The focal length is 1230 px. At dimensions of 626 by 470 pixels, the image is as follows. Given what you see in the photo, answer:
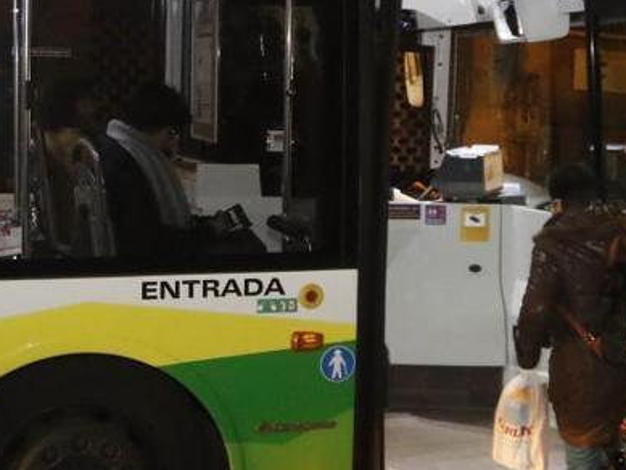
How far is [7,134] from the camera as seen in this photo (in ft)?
16.1

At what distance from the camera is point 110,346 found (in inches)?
182

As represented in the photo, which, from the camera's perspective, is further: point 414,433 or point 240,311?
point 414,433

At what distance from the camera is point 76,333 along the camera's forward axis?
4.58 meters

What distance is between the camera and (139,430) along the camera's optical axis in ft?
15.7

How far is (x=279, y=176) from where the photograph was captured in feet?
17.4

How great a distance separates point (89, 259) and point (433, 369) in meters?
3.43

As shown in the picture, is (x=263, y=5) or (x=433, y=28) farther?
(x=433, y=28)

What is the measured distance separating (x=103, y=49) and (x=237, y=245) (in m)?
1.07

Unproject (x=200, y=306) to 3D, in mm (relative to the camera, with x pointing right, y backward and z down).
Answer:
(-435, -4737, 276)

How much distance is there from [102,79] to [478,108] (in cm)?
366

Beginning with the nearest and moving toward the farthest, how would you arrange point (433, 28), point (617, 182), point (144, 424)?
point (144, 424), point (617, 182), point (433, 28)

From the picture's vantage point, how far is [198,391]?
4.78 metres

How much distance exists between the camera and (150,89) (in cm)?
518

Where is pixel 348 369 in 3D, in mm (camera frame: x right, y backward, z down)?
(142, -5001, 542)

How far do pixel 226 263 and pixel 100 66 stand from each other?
1.07 meters

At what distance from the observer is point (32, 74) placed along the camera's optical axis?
4925 mm

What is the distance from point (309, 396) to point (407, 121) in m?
3.79

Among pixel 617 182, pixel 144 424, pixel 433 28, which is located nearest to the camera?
pixel 144 424

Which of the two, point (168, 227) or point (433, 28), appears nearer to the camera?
point (168, 227)

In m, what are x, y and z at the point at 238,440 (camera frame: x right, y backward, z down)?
(-0.29, -4.88, 0.81)

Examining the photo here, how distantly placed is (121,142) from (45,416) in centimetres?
117

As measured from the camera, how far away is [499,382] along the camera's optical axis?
7.60 metres
